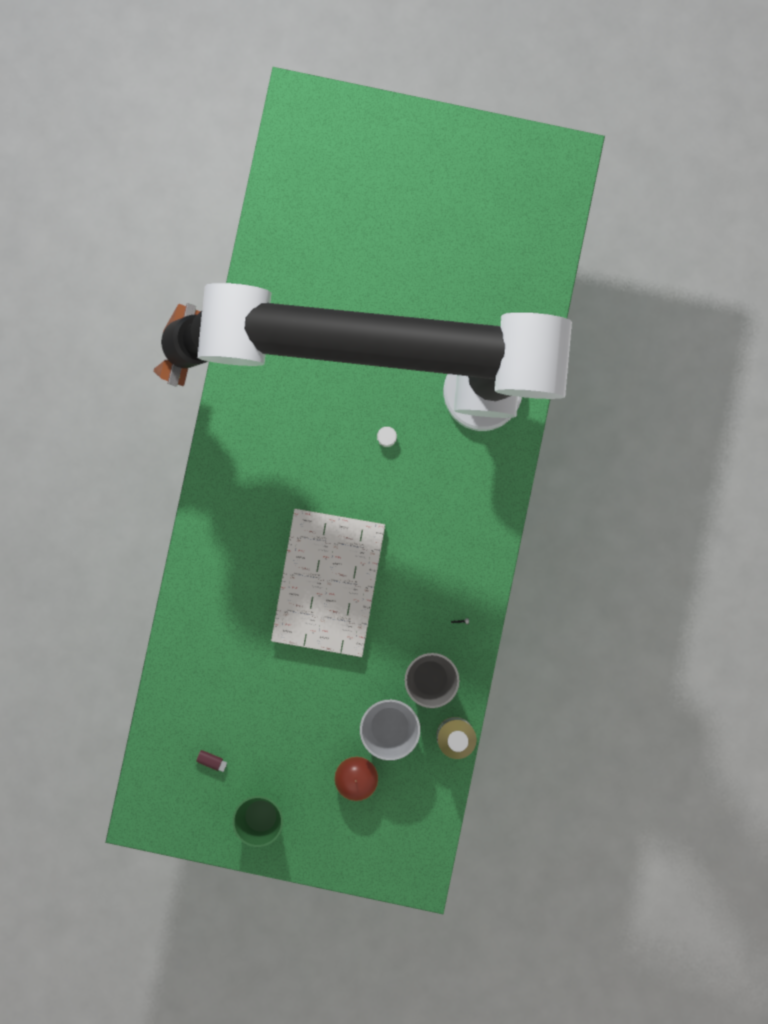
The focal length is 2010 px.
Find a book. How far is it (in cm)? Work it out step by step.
Location: (328, 582)
Edge pixels: (316, 648), (339, 517)
Size in the image = √((339 − 316)² + (648 − 517)²) = 133 px
Real size ≈ 20.7 cm
Distance = focal length × real size ÷ size in the image = 2010 × 20.7 ÷ 133 = 312.8 cm
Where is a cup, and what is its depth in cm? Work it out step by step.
Location: (432, 680)
Edge pixels: (432, 653), (432, 707)
Size in the image = 707 − 653 = 54 px
Real size ≈ 8.5 cm
Distance = focal length × real size ÷ size in the image = 2010 × 8.5 ÷ 54 = 316.4 cm
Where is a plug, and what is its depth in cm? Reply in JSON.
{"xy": [211, 761], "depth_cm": 313.2}
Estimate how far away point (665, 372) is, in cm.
383.6
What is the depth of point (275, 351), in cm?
277.4
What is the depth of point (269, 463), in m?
3.170
